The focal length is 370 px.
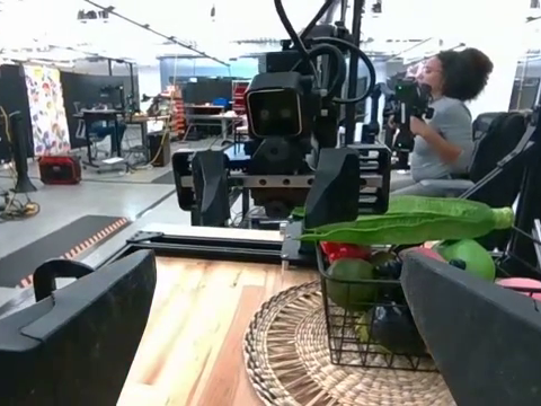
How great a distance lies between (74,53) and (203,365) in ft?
19.18

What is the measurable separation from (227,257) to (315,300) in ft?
0.70

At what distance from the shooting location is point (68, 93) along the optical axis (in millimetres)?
5174

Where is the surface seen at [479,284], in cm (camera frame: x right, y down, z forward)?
(4.7, 1.9, 8.4)

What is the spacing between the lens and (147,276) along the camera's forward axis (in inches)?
3.76

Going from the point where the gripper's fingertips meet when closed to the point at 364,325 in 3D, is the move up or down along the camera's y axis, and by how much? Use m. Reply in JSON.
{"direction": "down", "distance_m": 0.125}

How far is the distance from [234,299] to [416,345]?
26.5cm

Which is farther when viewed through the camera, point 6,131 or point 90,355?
point 6,131

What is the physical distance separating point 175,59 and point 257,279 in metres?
5.23

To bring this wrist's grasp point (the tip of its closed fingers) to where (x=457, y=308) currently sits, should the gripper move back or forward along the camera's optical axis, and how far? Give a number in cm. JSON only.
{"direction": "back", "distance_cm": 2.5}

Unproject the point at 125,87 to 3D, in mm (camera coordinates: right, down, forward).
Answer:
(-2136, -1700, 5269)

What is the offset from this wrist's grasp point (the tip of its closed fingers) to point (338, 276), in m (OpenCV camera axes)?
(0.075, 0.067, 0.324)

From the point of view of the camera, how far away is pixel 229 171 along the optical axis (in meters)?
0.32

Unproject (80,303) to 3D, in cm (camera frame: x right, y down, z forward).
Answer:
(-3.6, 1.9, 6.8)

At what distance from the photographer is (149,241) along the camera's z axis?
28.99 inches

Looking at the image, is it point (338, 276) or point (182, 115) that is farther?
point (182, 115)

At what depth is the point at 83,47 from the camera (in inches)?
198.62

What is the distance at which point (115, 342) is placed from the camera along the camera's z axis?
7.8 centimetres

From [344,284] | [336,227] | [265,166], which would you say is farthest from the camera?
[336,227]

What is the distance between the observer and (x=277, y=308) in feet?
1.75

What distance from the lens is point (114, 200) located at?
4.00 meters

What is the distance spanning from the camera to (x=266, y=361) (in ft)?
1.40

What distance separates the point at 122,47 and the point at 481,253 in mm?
5664

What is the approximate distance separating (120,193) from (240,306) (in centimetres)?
411.9

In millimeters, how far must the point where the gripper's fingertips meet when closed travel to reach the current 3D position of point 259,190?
216

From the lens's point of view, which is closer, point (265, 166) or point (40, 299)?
point (265, 166)

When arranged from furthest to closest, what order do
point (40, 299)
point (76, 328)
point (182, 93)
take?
point (182, 93) → point (40, 299) → point (76, 328)
